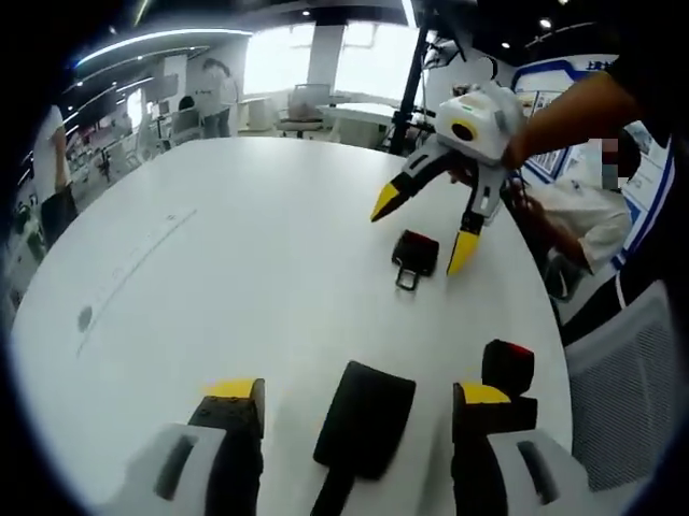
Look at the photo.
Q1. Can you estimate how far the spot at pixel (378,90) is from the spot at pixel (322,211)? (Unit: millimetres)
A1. 4267 mm

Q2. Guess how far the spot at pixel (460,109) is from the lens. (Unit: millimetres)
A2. 160 mm

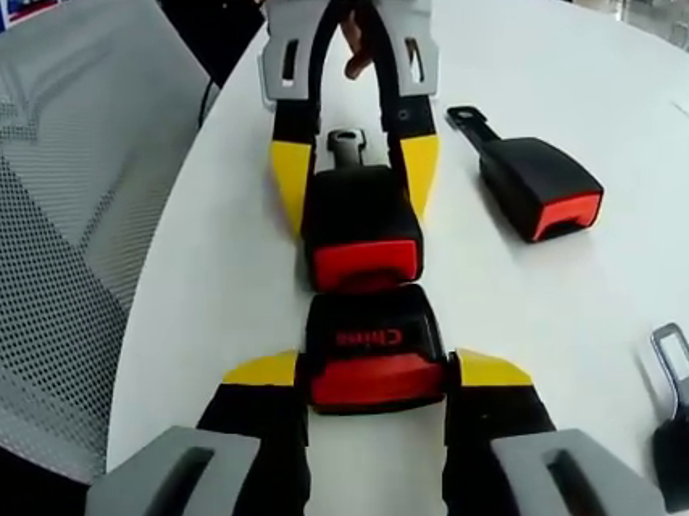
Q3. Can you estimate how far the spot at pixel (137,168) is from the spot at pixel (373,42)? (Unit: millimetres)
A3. 221 mm

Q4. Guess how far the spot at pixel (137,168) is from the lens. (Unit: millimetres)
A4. 252 mm

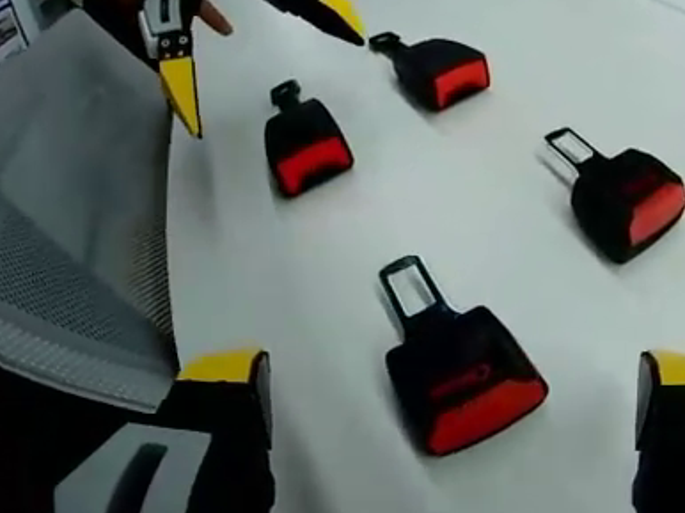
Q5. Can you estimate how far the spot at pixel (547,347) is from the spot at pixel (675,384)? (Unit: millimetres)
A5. 76 mm

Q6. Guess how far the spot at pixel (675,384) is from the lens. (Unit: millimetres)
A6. 66 mm

